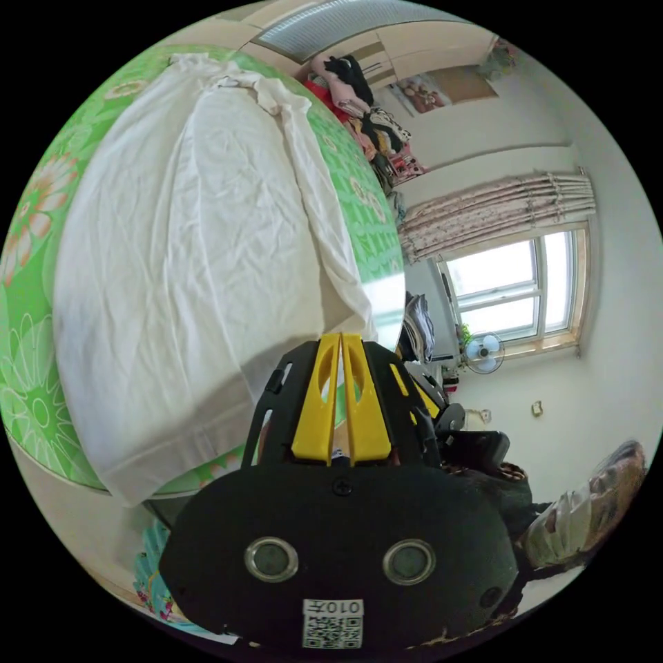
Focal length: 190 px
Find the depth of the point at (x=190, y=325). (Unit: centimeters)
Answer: Somewhere near 11.4 cm.
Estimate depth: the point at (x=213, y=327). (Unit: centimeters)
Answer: Estimated at 13.0 cm.
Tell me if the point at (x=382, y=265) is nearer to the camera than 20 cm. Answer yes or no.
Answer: no
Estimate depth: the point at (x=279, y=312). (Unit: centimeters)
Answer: About 18.5 cm.
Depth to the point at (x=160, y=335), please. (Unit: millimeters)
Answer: 94 mm.
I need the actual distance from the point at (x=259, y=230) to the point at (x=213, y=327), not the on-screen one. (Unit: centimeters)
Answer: About 11.5 cm apart.
